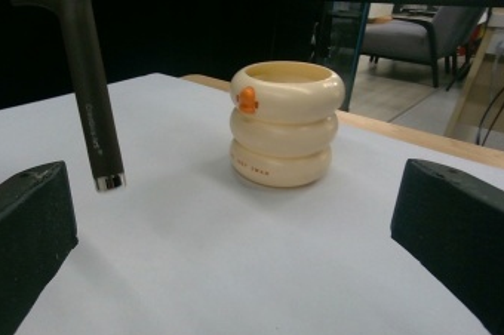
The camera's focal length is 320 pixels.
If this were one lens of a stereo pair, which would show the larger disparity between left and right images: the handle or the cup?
the handle

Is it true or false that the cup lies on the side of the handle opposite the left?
true

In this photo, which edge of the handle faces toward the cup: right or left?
right

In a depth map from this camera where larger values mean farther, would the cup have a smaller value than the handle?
no

